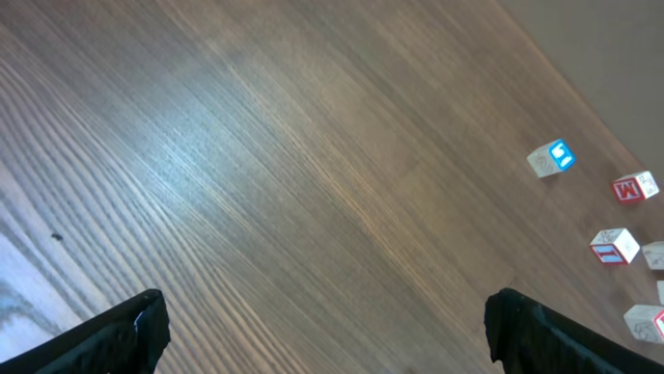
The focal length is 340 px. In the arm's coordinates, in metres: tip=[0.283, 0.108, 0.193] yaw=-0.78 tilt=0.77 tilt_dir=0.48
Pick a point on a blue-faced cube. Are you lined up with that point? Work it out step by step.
Blue-faced cube: pixel (552, 159)
Going straight down, the gripper lands at: (262, 289)
Error right in the picture ≈ 0.317 m
Error up in the picture ≈ 0.143 m
Picture right, in the arm's axes = (cos(yaw), sin(yaw)) = (cos(-0.78), sin(-0.78)) = (0.711, -0.703)
Picture up, in the arm's axes = (-sin(yaw), cos(yaw)) = (0.703, 0.711)
Move = error right * picture right + error up * picture up = 0.317 * (0.711, -0.703) + 0.143 * (0.703, 0.711) = (0.326, -0.121) m
Target = tip + move = (0.283, 0.108) + (0.326, -0.121) = (0.609, -0.013) m
Distance to move = sqrt(0.326^2 + (-0.121)^2) = 0.348 m
Lined up (within 0.02 m)? 0.348 >= 0.02, so no
